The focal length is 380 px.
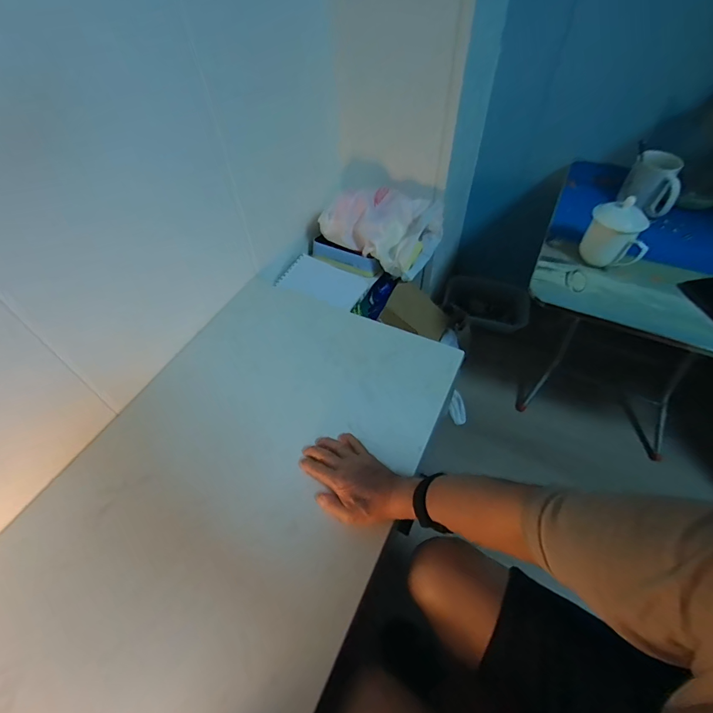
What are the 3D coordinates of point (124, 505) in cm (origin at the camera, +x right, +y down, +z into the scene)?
(-34.9, 22.4, 57.5)

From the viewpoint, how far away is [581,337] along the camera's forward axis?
1194 millimetres

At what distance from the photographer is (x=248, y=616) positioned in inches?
19.23

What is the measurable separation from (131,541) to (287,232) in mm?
848

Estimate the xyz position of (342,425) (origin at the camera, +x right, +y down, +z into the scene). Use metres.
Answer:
(-0.024, 0.119, 0.658)

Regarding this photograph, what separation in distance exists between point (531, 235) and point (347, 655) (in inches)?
50.76

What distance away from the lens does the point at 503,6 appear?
894 mm

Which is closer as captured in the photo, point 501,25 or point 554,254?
point 554,254

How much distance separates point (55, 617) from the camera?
0.486m

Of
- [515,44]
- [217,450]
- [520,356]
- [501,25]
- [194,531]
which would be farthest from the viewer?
[520,356]

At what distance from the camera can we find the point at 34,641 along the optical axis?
18.46 inches

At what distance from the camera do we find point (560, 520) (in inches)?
11.83

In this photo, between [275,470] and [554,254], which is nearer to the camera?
[275,470]

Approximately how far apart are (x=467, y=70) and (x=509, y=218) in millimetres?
479

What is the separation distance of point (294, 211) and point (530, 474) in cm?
103.1

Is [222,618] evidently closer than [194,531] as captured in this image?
Yes

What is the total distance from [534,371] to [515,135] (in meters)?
0.768

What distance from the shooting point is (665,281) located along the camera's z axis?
2.490 feet

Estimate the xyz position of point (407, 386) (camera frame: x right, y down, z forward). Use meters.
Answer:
(0.094, 0.054, 0.701)

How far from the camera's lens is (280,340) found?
76.7 centimetres

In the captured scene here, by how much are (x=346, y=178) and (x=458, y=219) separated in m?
0.527

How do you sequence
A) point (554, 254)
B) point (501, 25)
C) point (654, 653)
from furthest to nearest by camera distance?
point (501, 25) > point (554, 254) > point (654, 653)

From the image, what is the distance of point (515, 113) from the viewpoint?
44.74 inches
